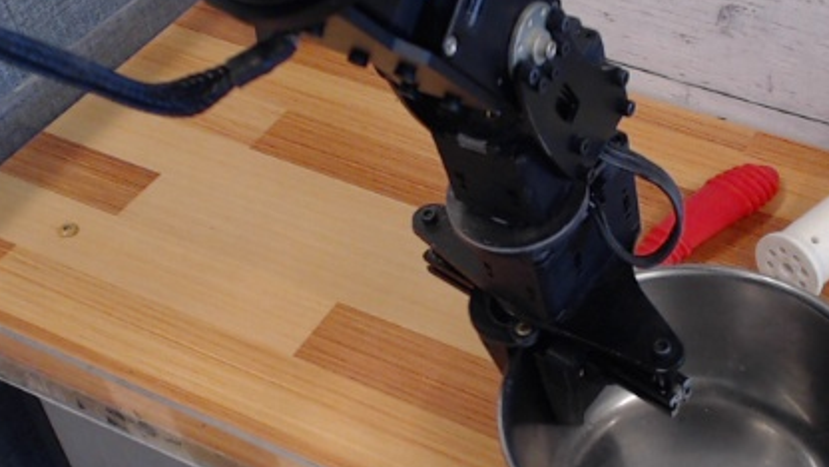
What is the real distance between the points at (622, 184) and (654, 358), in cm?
5.1
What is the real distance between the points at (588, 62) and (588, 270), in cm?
8.0
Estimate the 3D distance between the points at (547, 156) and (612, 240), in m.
0.059
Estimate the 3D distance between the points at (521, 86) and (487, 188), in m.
0.049
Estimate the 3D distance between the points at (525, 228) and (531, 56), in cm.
6.6
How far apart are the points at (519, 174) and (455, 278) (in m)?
0.104
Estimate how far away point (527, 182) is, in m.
0.306
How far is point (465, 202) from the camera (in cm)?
32.8
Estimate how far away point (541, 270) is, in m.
0.335
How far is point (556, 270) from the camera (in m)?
0.341
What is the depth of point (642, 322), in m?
0.355
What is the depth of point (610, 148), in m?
0.326
